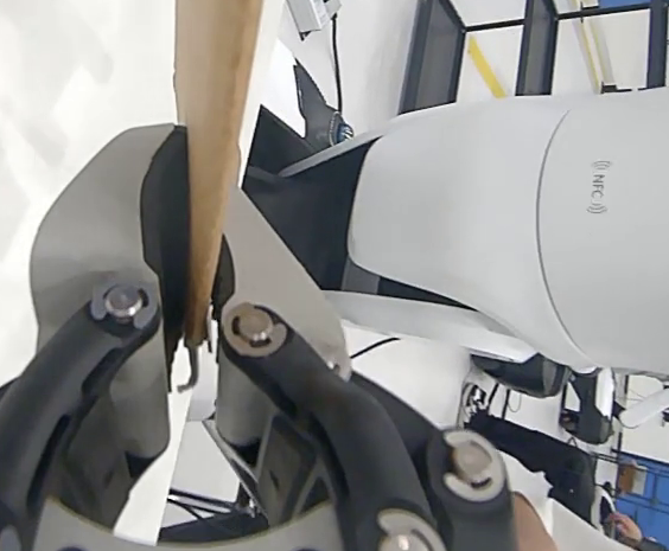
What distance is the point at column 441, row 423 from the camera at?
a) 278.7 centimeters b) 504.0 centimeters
a)
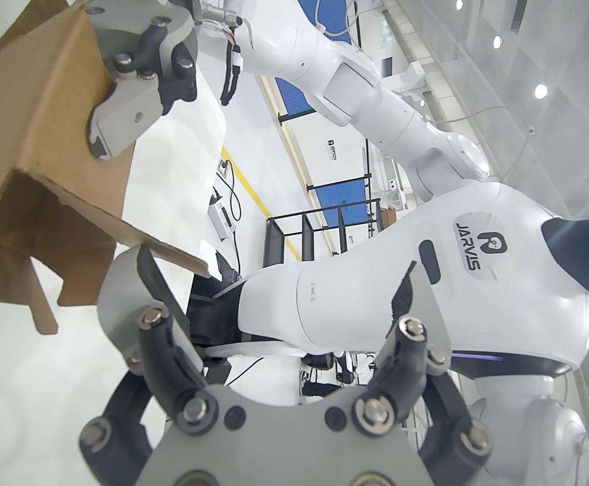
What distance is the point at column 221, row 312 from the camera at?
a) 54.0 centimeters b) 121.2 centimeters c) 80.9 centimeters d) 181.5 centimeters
c)
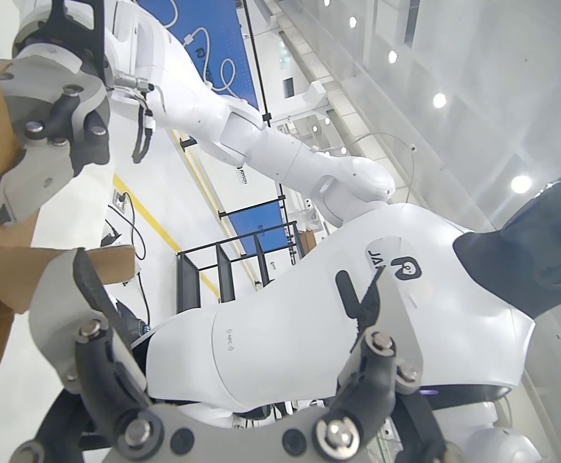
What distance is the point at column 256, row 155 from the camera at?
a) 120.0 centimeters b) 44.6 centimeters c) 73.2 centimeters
b)
